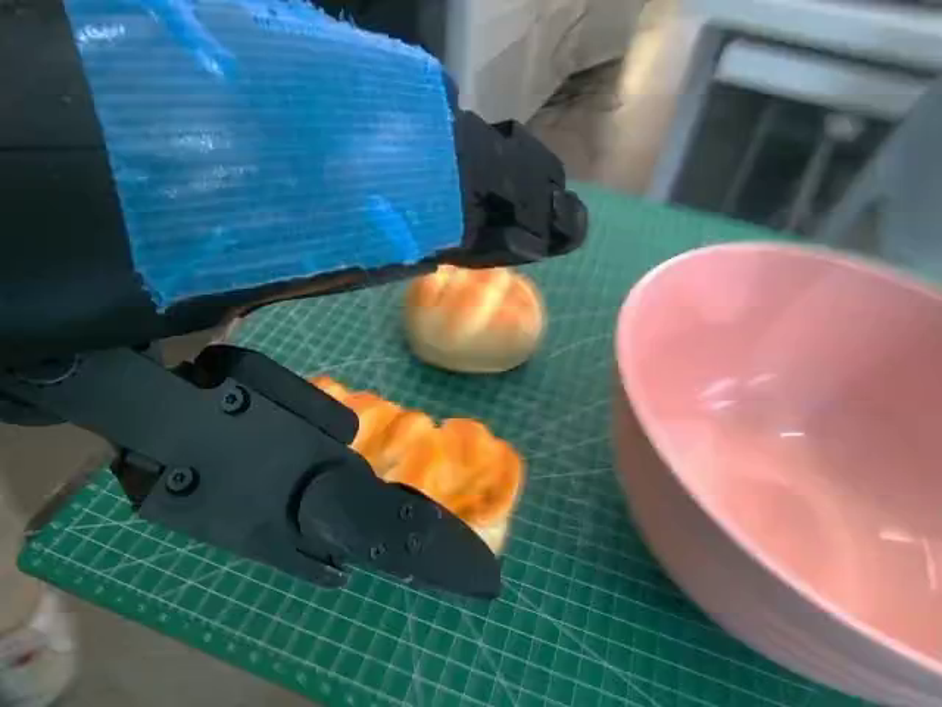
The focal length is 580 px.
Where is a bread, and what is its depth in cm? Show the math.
Location: (473, 320)
Edge pixels: (403, 316), (544, 323)
Size in the image = sqrt((544 - 403)^2 + (323 - 316)^2) = 141 px
Actual size ≈ 7.7 cm
Distance = focal length * actual size / size in the image = 580 * 7.7 / 141 = 31.7 cm
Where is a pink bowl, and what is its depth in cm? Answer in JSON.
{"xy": [776, 435], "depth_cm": 29.6}
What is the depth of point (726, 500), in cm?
27.1
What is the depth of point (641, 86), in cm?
277.0
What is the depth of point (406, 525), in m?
0.102
